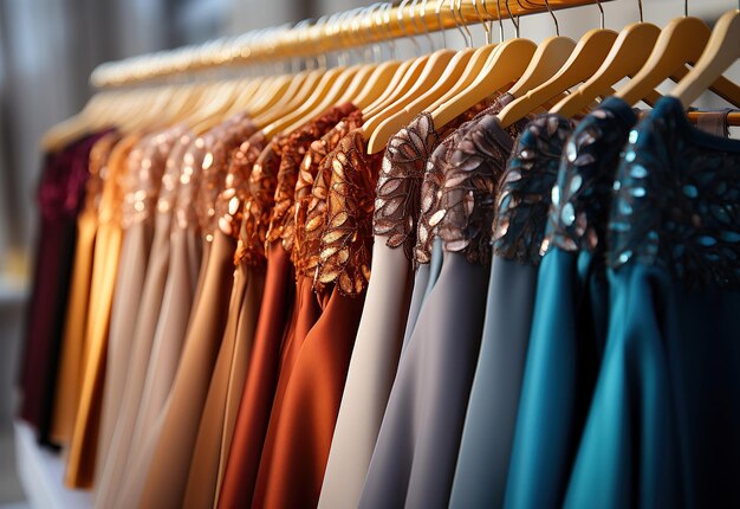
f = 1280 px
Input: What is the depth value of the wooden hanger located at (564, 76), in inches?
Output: 74.9 in
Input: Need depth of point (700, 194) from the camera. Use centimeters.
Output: 167.5 cm
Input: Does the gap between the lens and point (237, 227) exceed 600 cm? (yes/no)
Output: no
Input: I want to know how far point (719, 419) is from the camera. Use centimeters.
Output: 169.2 cm
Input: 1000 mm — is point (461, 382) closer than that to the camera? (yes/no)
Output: no
